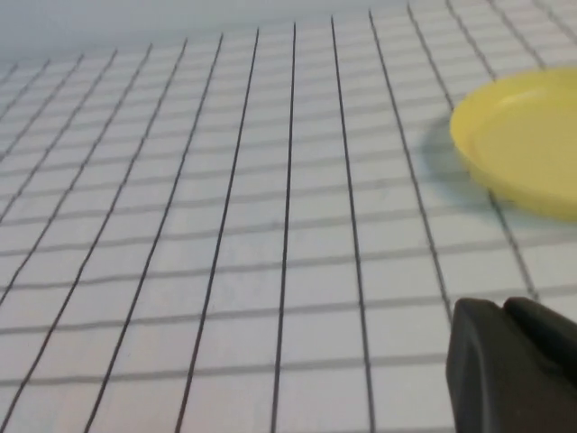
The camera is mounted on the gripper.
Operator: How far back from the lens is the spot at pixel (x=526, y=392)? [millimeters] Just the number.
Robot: 66
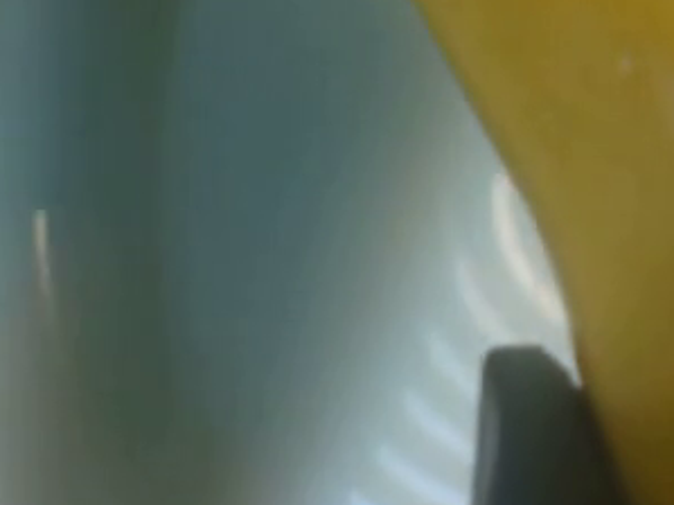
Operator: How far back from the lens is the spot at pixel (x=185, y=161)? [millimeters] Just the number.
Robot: 160
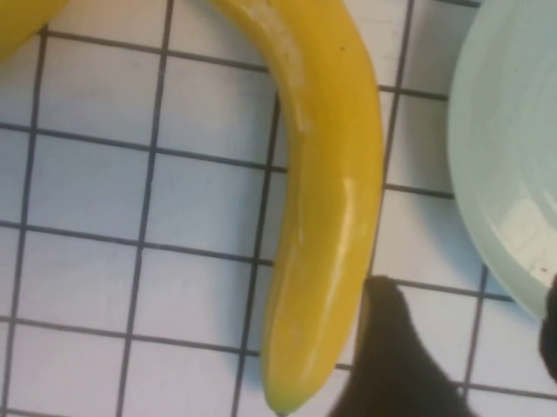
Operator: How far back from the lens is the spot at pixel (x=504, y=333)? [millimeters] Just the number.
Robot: 228
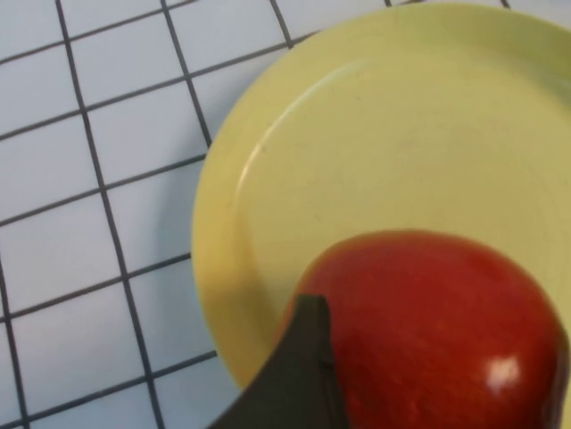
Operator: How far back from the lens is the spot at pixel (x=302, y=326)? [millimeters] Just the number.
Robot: 90
